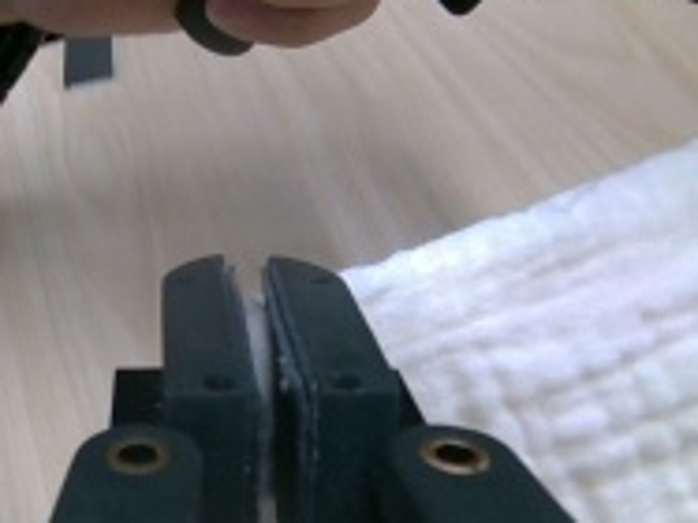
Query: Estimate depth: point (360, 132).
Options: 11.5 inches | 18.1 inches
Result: 11.5 inches
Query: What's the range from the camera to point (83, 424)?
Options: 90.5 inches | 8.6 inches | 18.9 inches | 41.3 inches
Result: 8.6 inches
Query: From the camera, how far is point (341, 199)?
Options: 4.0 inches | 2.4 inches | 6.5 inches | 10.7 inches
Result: 10.7 inches
